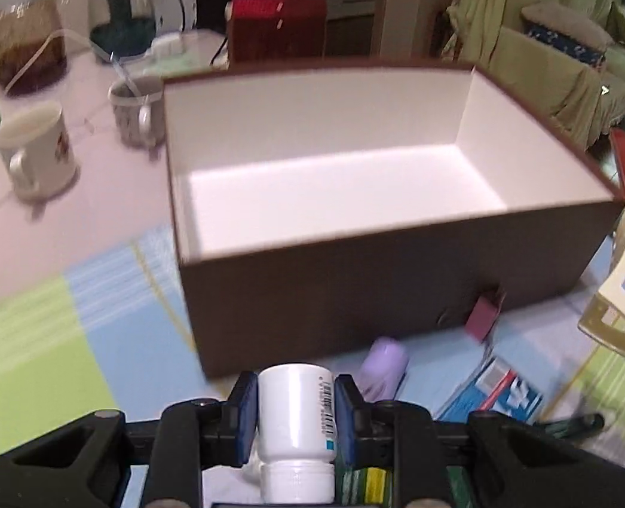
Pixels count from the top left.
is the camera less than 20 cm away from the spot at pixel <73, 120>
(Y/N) N
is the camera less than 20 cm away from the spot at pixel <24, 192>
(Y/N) N
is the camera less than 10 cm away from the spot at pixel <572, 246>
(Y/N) N
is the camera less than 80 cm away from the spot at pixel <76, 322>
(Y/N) Y
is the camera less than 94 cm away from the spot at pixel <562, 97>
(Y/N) N
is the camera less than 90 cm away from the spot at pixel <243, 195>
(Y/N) Y
